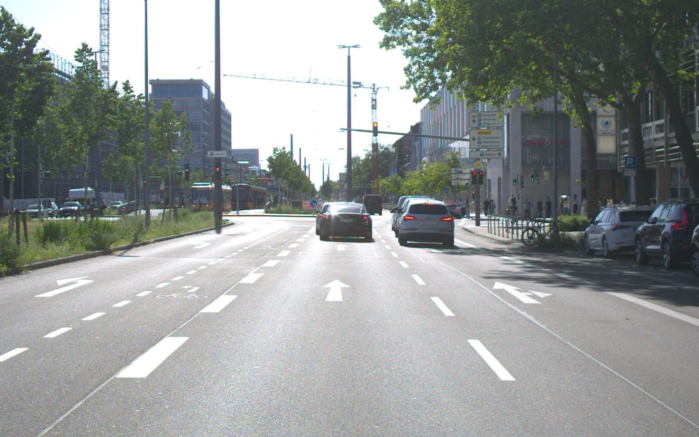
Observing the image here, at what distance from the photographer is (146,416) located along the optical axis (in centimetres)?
852

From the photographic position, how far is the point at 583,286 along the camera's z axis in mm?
21587

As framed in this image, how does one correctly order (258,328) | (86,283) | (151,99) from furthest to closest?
(151,99), (86,283), (258,328)

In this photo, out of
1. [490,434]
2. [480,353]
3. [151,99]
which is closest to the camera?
[490,434]

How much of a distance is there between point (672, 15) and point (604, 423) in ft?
96.0

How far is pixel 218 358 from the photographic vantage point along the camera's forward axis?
11.5m

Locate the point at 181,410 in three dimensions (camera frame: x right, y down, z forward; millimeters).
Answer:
(-1176, 1336, 8875)

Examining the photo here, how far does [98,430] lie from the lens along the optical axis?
26.7 ft

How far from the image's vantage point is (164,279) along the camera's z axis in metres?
22.0

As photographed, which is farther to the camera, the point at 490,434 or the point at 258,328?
the point at 258,328

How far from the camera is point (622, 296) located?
1977 cm

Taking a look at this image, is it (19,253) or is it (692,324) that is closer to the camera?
(692,324)

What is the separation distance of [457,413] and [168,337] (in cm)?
510

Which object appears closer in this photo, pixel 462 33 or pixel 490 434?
pixel 490 434

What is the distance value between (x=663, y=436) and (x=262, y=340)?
225 inches

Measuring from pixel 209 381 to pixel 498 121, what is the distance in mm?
65869

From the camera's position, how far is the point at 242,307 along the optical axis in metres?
16.9

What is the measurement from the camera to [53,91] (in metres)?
29.4

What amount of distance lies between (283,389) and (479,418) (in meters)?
1.81

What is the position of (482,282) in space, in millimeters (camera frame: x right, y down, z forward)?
(2352, 1126, 22417)

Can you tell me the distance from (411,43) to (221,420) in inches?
1782

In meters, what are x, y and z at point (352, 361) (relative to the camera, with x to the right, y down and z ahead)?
(0.03, 1.28, 11.41)

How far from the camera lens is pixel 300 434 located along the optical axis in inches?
315
